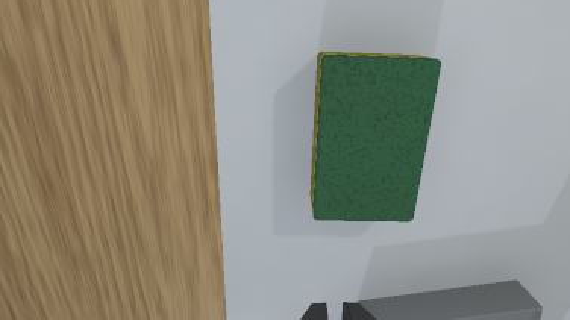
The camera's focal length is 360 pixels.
In the end effector's own frame, reaching the sponge at (370, 134) takes a move of 3 cm to the right, 2 cm up and 12 cm forward.
For the fingertips to be even with the point at (23, 293), the arm must advance 15 cm.
The point at (419, 232) is located 19 cm from the end effector's fingertips.
